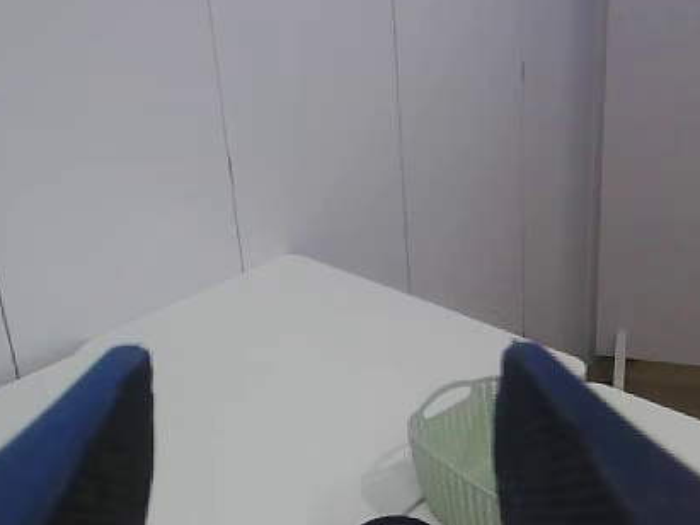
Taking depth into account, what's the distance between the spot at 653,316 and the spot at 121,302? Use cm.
143.5 centimetres
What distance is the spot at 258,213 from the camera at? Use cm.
141.1 centimetres
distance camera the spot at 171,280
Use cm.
132.7 centimetres
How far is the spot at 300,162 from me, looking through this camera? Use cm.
144.6 centimetres
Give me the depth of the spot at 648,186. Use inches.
80.4 inches
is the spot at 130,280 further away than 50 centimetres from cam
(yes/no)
yes
